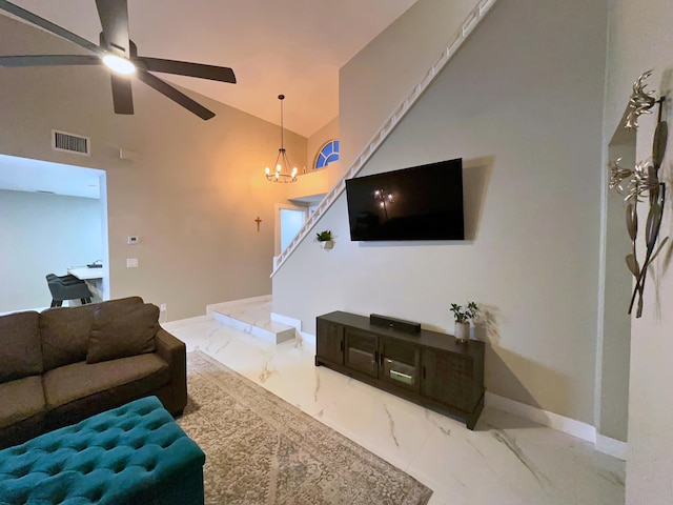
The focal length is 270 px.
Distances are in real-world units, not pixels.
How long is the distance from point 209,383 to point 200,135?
399 centimetres

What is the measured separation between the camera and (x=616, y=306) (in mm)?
1781

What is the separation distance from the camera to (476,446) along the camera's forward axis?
191cm

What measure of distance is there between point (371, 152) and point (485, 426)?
2.74 metres

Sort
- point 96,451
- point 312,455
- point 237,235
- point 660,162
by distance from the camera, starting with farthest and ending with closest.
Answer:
point 237,235
point 312,455
point 96,451
point 660,162

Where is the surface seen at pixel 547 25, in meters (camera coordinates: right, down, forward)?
(1.58, -1.70, 2.05)

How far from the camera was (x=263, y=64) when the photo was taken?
427cm

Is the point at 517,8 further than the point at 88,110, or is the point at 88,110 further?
the point at 88,110

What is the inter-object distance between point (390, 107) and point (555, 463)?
14.3 ft

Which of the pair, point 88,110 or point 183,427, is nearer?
point 183,427

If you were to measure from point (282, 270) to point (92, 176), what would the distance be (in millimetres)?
3160

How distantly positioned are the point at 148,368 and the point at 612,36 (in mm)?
3944

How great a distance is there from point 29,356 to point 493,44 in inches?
172

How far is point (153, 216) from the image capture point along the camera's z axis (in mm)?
4242

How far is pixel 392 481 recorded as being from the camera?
164 centimetres

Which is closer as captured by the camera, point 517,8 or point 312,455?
point 312,455

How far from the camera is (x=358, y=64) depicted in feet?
14.7

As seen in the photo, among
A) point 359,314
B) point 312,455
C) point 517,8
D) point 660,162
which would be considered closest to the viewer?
point 660,162

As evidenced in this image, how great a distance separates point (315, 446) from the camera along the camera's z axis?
191cm

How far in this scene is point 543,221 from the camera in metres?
2.10

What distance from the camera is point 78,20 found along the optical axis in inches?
123

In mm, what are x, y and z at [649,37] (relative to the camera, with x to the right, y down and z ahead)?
(1248, -858, 1088)

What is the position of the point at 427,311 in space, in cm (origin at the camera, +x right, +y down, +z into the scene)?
(90, 59, 270)
